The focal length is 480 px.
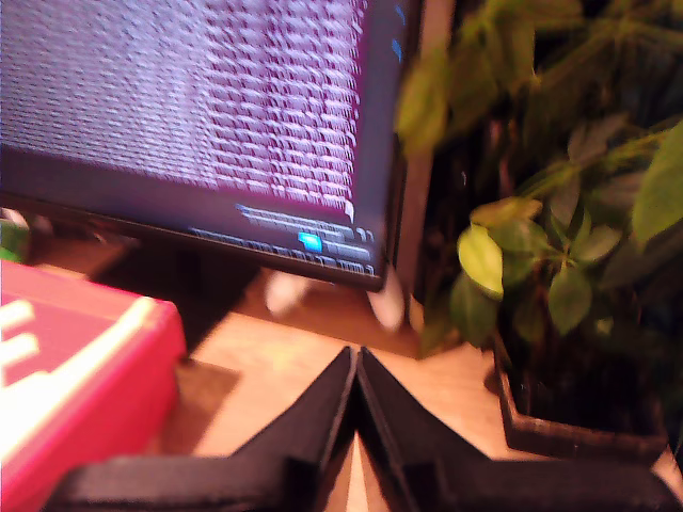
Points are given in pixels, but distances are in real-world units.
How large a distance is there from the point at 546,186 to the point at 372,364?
0.276 m

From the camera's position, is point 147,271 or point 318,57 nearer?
point 318,57

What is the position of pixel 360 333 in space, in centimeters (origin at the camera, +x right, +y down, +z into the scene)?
(1.4, 8.8, 54.8)

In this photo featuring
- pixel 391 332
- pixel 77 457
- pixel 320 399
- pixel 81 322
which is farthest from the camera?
pixel 391 332

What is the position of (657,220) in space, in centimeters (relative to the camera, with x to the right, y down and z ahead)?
(9.5, -1.1, 15.0)

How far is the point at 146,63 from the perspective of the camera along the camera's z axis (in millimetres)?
396

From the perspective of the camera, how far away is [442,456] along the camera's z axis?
3.10 inches

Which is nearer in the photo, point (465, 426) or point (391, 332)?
point (465, 426)

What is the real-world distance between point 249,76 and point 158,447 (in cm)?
31.6

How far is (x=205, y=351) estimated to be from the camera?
514 millimetres

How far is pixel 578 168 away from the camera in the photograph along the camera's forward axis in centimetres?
33.1

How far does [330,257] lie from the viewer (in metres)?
0.418

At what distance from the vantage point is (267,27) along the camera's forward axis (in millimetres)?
353

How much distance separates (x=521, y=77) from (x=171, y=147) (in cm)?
29.6

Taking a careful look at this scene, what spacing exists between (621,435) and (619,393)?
78 mm

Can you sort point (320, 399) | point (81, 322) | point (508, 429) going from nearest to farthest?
point (320, 399) < point (81, 322) < point (508, 429)

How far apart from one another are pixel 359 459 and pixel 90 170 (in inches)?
14.24

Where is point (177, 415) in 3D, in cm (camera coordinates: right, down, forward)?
(-15.5, 14.6, 44.4)

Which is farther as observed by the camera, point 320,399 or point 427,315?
point 427,315

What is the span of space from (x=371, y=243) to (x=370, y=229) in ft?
0.041

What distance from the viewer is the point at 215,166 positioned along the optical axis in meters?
0.416

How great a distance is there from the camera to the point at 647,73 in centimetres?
40.6

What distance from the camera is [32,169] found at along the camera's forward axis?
48.4 centimetres
